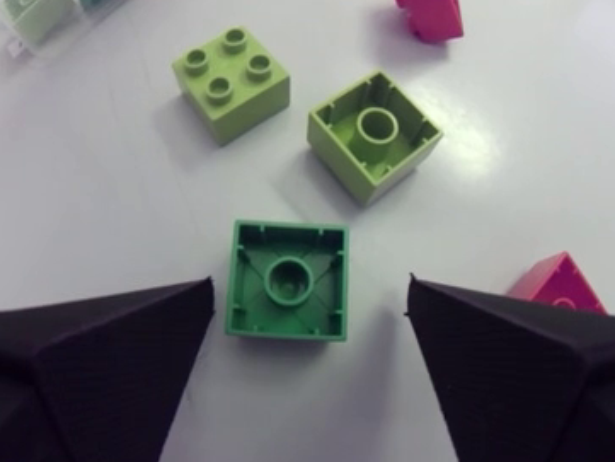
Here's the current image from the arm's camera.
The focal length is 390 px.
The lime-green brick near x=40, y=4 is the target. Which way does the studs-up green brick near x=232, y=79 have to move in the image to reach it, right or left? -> Left.
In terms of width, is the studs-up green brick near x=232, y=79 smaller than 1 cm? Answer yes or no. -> No.
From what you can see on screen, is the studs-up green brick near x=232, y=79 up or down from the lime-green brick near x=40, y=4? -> Down.
